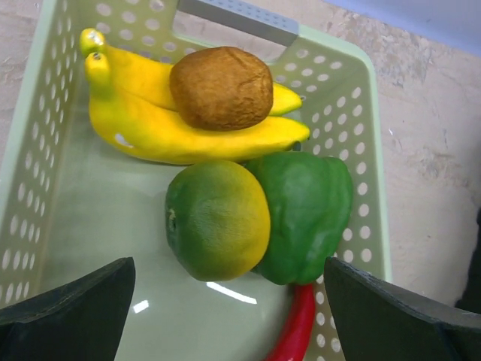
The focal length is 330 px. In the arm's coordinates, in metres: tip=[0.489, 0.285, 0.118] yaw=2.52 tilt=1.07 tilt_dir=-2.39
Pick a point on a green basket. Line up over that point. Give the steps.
Green basket: at (76, 217)
Spot straight below the gripper: (204, 269)
Gap right in the image ≈ -0.073 m
Gap up in the image ≈ 0.035 m
Image right, in the arm's axes = (cos(yaw), sin(yaw)) = (cos(2.52), sin(2.52)) = (-0.813, 0.582)
Image up, in the arm's axes = (-sin(yaw), cos(yaw)) = (-0.582, -0.813)
Move = gap right × image right + gap up × image up = -0.073 × (-0.813, 0.582) + 0.035 × (-0.582, -0.813) = (0.039, -0.071) m
Target = tip + move = (0.489, 0.285) + (0.039, -0.071) = (0.528, 0.214) m
Distance to move = √(0.039² + (-0.071)²) = 0.081 m
Lined up to begin with (within 0.02 m)? 0.081 ≥ 0.02, so no
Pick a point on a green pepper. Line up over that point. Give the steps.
Green pepper: at (304, 180)
Spot straight below the gripper: (204, 269)
Gap right in the image ≈ 0.059 m
Gap up in the image ≈ 0.053 m
Image right, in the arm's axes = (cos(yaw), sin(yaw)) = (cos(2.52), sin(2.52)) = (-0.813, 0.582)
Image up, in the arm's axes = (-sin(yaw), cos(yaw)) = (-0.582, -0.813)
Move = gap right × image right + gap up × image up = 0.059 × (-0.813, 0.582) + 0.053 × (-0.582, -0.813) = (-0.079, -0.009) m
Target = tip + move = (0.489, 0.285) + (-0.079, -0.009) = (0.410, 0.276) m
Distance to move = √((-0.079)² + (-0.009)²) = 0.080 m
Lined up to begin with (within 0.02 m)? 0.080 ≥ 0.02, so no
